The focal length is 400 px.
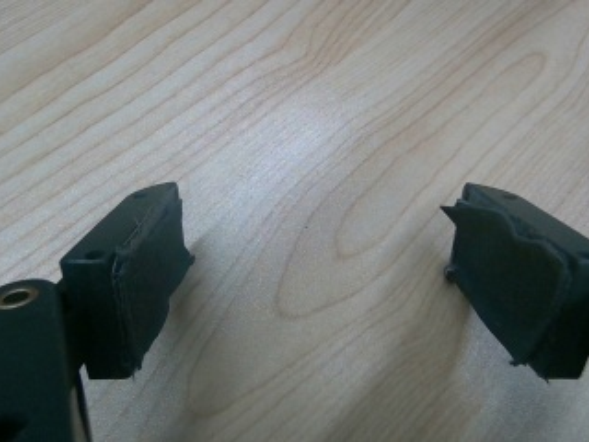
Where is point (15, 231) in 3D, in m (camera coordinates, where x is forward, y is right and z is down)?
(0.107, -0.076, 0.003)

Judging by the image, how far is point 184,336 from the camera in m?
0.10

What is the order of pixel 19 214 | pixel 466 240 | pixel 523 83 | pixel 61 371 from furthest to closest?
pixel 523 83
pixel 19 214
pixel 466 240
pixel 61 371

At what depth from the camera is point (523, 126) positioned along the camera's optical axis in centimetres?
12.4

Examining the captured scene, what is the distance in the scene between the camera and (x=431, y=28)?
142 millimetres

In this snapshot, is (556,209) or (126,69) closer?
(556,209)

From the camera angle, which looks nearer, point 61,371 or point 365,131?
point 61,371

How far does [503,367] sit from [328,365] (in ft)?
0.14

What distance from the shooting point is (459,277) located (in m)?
0.10

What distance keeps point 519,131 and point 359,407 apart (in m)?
0.10

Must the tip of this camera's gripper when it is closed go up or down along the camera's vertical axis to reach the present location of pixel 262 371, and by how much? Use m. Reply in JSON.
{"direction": "down", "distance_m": 0.033}

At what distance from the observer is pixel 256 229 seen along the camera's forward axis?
10.8 cm

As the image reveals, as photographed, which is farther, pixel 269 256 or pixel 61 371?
pixel 269 256

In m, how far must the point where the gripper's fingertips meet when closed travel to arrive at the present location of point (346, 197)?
0.01

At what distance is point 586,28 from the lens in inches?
5.65

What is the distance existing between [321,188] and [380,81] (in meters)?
0.04

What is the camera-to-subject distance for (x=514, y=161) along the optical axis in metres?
0.12

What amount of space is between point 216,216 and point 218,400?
0.05 m

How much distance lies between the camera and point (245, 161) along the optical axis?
11.7 centimetres

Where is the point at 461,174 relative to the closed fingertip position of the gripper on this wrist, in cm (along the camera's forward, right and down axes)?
(0.5, 3.9, -1.6)

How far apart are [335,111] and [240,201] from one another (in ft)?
0.14

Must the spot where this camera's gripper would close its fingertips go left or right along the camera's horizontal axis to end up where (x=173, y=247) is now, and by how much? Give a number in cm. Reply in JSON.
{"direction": "left", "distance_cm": 3.4}

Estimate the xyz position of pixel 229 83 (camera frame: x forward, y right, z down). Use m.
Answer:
(0.130, -0.021, -0.045)

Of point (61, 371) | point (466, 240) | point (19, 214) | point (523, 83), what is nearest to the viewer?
point (61, 371)

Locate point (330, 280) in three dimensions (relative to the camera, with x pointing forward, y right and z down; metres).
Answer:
(0.103, 0.009, 0.015)

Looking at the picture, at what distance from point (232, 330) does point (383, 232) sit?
47mm

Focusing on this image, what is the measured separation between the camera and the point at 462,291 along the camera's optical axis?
100 mm
